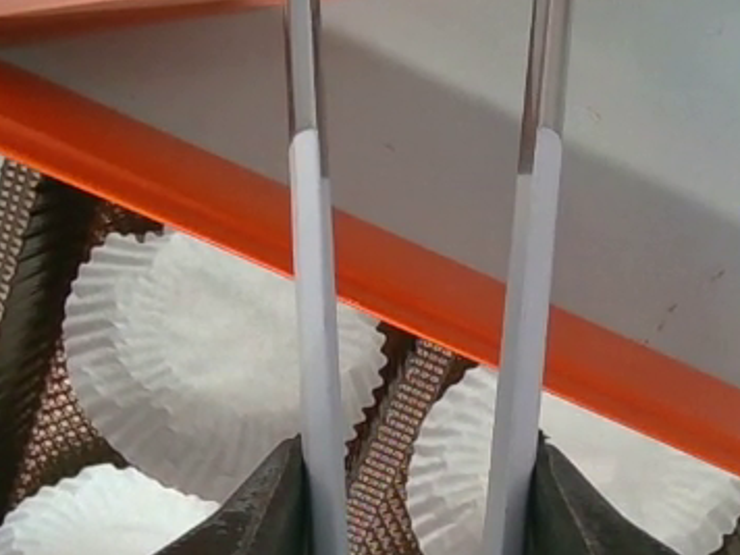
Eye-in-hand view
> What's the z-distance of the surface at (x=514, y=481) from the camera? Reply in plain English.
From the viewpoint of this photo, the surface at (x=514, y=481) is 5.2 inches away.
> How far is the surface at (x=109, y=416) from me, looking through this camera? Reply in plain English.
The surface at (x=109, y=416) lies at roughly 10.3 inches from the camera.
> Verify: the surface at (x=460, y=551) has smaller depth from the camera than the surface at (x=518, y=414). True or false?
False
